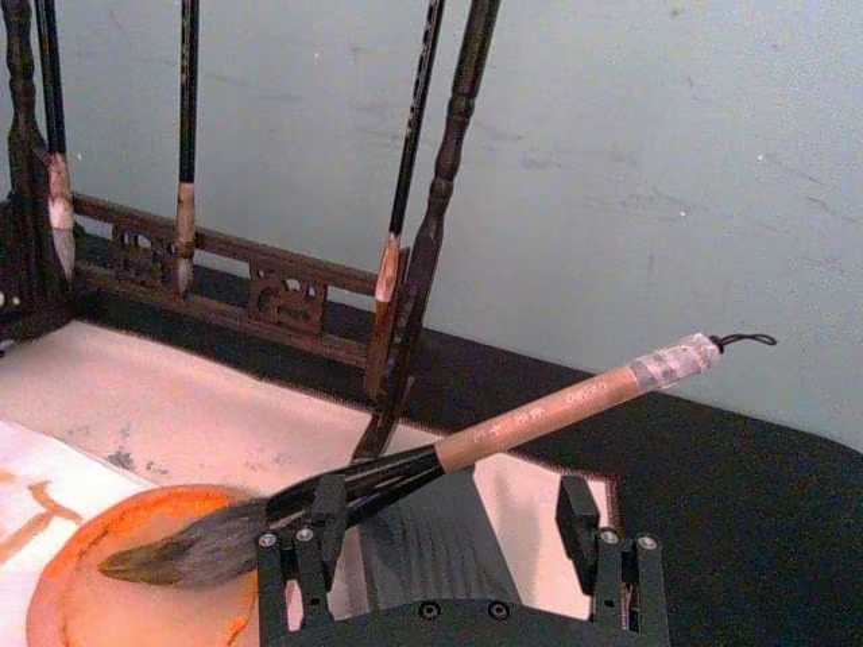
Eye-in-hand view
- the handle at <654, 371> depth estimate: 19.9 centimeters.
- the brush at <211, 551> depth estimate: 19.1 centimeters.
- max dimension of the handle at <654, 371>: 11.3 centimeters.
